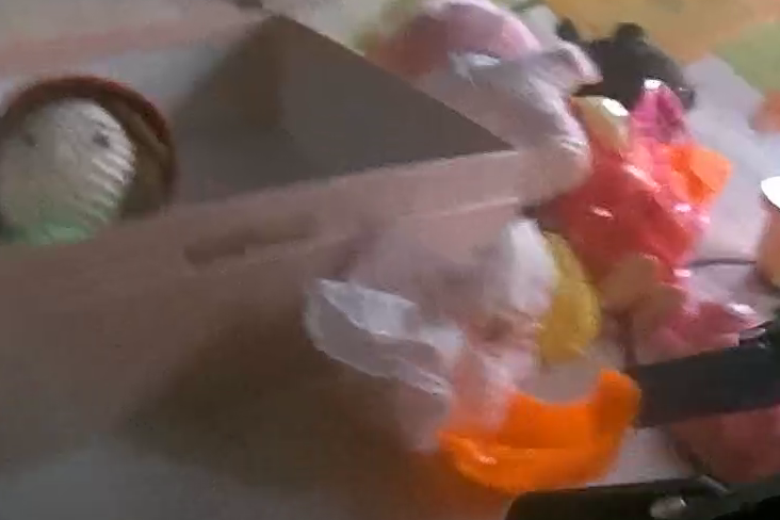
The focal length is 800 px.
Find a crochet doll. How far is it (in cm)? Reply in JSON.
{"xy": [69, 166], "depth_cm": 24.2}
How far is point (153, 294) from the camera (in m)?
0.207
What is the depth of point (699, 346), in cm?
26.8
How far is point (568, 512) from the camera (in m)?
0.168
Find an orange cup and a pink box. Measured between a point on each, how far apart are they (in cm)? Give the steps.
Orange cup: pixel (538, 433), depth ≈ 20.8 cm
Pink box: pixel (208, 262), depth ≈ 21.1 cm
Offset across the image ≈ 9.9 cm
Depth offset = 21.1 - 20.8 = 0.3 cm
Distance = √(offset across the image² + depth offset²) = √(9.9² + 0.3²) = 9.9 cm
